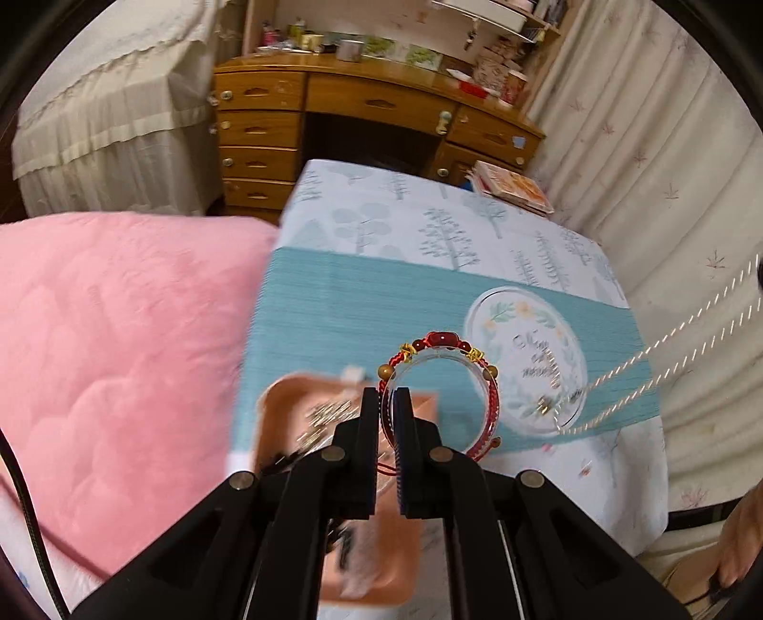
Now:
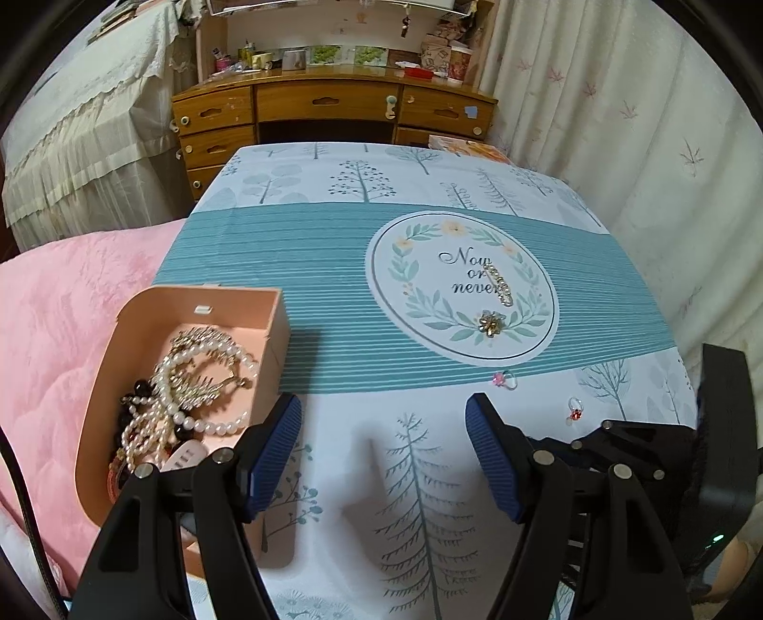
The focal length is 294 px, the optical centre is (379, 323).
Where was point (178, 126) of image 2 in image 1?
[218, 100]
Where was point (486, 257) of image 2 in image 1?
[545, 341]
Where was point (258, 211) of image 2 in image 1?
[358, 263]
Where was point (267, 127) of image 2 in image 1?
[313, 117]
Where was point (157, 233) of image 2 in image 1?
[204, 231]
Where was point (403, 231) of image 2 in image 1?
[488, 310]
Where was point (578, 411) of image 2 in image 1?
[587, 469]
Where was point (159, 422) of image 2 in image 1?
hidden
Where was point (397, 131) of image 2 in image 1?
[444, 147]
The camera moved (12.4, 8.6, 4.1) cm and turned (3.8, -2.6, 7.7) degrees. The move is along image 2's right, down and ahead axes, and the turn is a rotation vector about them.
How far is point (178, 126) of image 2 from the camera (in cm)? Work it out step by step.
Same point in image 1: (218, 100)
Lens distortion: too large to triangulate
Depth ~ 70.6 cm
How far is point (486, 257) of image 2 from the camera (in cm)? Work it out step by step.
Same point in image 1: (545, 341)
Lens distortion: too large to triangulate
Depth ~ 29.5 cm
